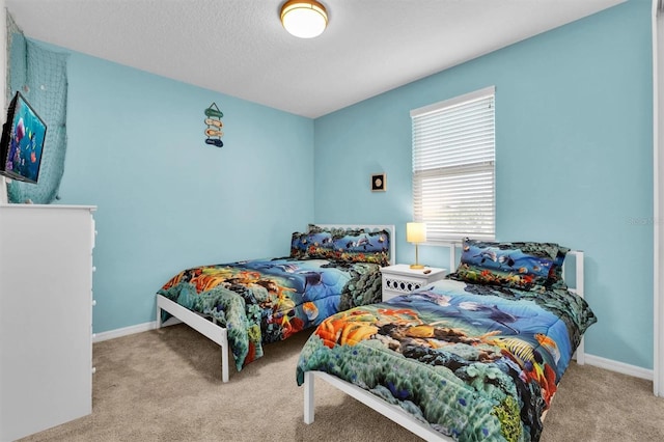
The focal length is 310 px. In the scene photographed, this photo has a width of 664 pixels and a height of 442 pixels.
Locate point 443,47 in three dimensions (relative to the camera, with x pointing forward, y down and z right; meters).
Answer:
(2.78, -1.55, 0.99)

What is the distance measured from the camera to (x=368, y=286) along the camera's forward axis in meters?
3.25

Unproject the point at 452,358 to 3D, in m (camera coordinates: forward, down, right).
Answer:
(1.26, 0.55, 0.49)

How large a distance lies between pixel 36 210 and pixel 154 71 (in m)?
2.17

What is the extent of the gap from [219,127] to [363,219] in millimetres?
2121

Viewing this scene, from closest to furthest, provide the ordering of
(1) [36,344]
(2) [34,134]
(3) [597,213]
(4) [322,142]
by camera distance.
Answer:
1. (1) [36,344]
2. (2) [34,134]
3. (3) [597,213]
4. (4) [322,142]

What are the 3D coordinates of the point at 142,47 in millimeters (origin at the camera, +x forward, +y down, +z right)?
(2768, -1542, -1680)

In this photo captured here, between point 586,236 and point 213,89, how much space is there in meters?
3.97

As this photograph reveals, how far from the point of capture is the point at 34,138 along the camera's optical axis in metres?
2.00

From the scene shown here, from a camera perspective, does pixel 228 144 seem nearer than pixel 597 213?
No

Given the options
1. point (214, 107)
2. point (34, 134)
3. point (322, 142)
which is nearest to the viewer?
point (34, 134)

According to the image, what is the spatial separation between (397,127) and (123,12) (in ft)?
8.96

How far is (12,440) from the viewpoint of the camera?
1.62 m

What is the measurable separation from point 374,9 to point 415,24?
0.39 m

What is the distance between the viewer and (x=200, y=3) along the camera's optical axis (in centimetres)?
221

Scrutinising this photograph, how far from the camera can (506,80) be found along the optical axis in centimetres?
281

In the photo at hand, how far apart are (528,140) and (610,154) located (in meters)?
0.57

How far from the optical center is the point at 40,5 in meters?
2.24

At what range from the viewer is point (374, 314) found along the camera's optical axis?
176 centimetres

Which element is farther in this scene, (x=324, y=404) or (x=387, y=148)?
(x=387, y=148)

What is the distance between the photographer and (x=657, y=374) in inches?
77.5

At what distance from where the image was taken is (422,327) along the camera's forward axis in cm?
158

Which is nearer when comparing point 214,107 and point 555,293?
point 555,293
